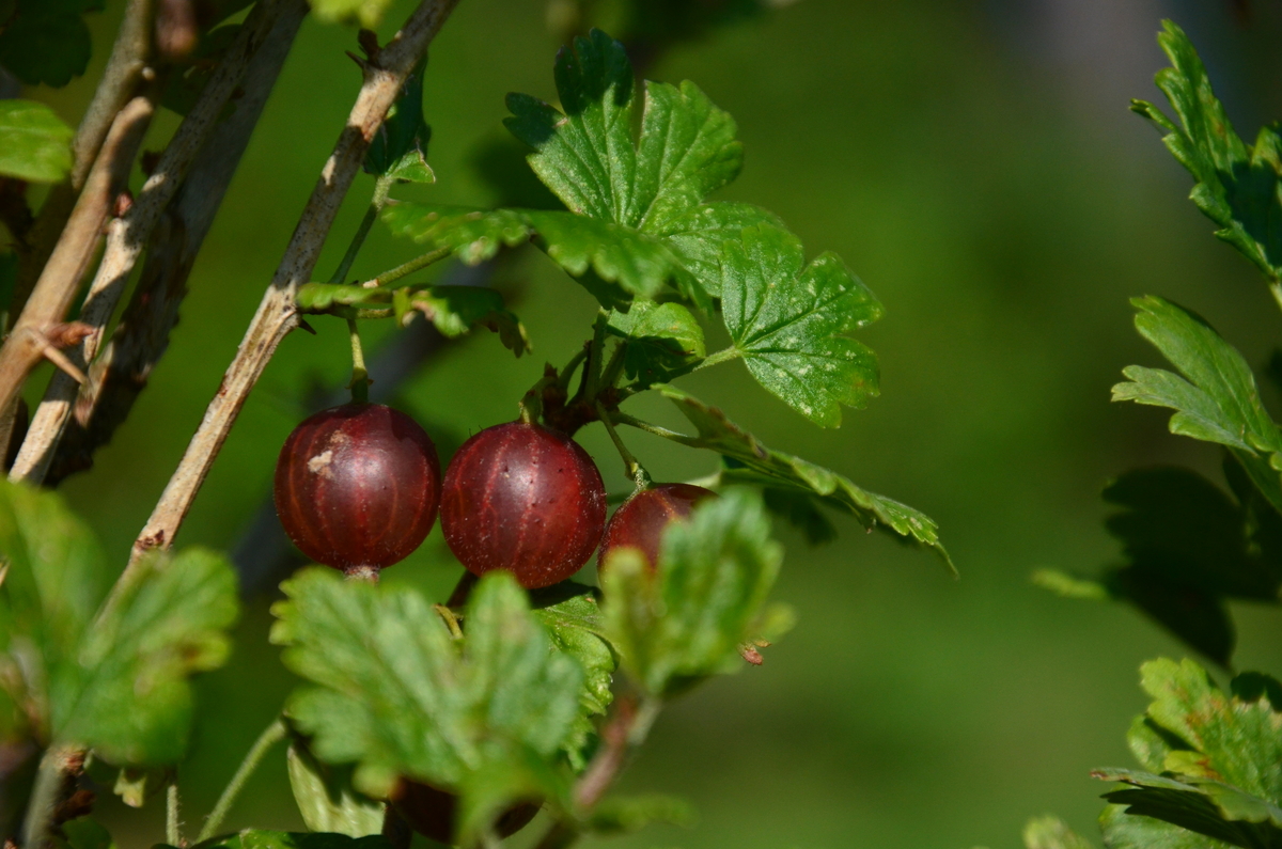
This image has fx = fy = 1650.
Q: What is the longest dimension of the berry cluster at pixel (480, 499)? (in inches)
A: 1.6 in
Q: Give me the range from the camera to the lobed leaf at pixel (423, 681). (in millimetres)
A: 129 mm
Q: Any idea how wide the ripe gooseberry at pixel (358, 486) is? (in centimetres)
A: 1.7 cm
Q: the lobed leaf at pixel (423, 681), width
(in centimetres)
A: 2.5 cm
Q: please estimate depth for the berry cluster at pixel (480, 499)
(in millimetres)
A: 162 mm
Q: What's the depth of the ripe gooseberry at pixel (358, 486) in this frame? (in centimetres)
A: 15.9 cm
